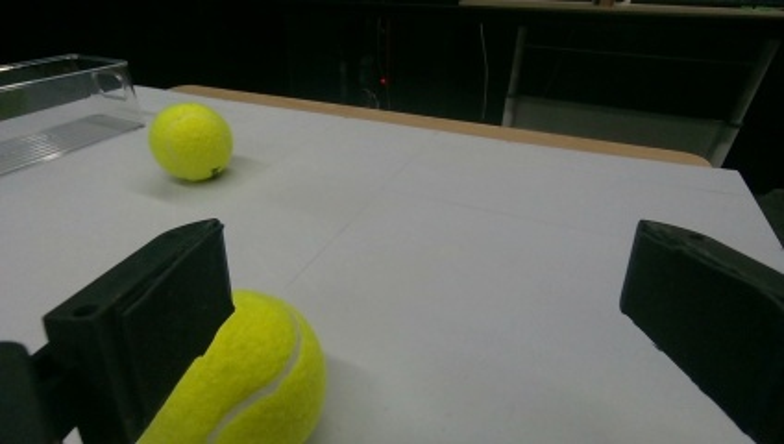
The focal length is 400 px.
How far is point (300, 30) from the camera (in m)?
1.455
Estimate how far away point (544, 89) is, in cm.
149.5
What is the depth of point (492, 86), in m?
1.590
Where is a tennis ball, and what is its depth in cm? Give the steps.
Pixel: (189, 139)
Endpoints: (190, 102), (190, 180)
Size in the image = 180 - 102 = 78 px
True size ≈ 6.3 cm
Distance from the camera = focal length × true size / size in the image = 400 × 6.3 / 78 = 32.3 cm
